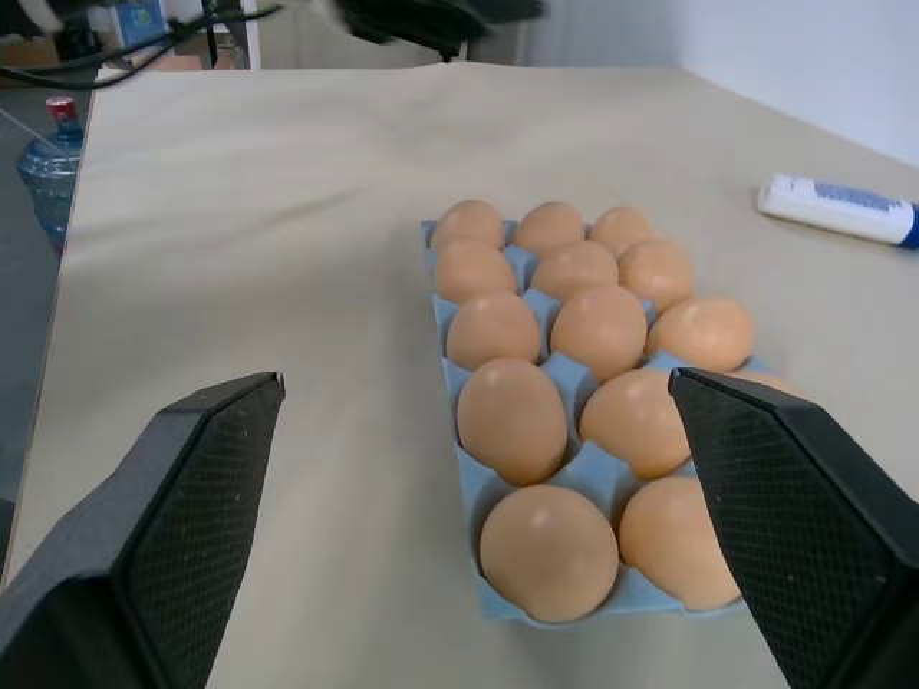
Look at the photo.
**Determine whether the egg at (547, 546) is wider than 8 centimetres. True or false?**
False

